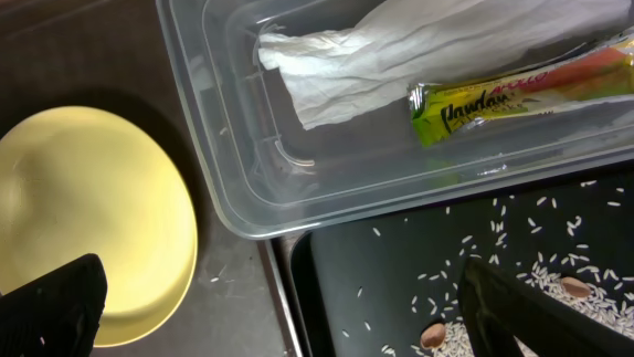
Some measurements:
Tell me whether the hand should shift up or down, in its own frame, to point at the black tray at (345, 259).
To aim directly at the black tray at (345, 259), the end effector must shift, in its own frame, down.
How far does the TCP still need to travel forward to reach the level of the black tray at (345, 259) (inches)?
Still 5.3 inches.
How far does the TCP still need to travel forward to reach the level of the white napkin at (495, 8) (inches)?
Still 6.2 inches.
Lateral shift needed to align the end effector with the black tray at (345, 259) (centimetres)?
Roughly 4.9 centimetres to the right.
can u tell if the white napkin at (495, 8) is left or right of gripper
Confirmed: right.
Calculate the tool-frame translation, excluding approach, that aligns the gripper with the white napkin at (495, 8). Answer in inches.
Go 5.1 inches to the right and 2.5 inches up.
